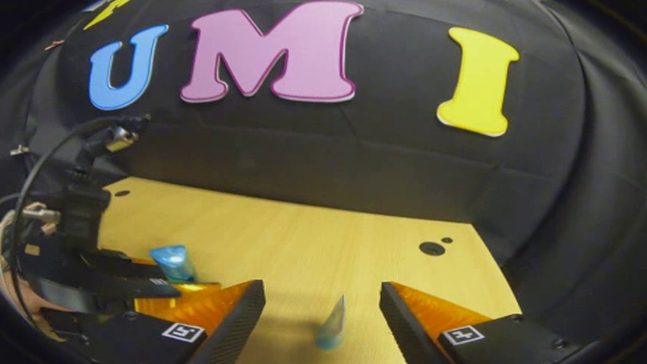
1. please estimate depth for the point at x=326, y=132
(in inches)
About 18.0 inches.
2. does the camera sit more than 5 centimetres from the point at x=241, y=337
yes
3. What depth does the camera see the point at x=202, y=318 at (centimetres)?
Roughly 7.9 centimetres from the viewpoint.
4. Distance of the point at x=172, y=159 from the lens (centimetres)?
The depth is 53.7 centimetres.
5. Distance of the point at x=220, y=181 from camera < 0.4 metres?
no
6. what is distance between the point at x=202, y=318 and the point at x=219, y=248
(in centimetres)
My estimate is 31.1 centimetres.
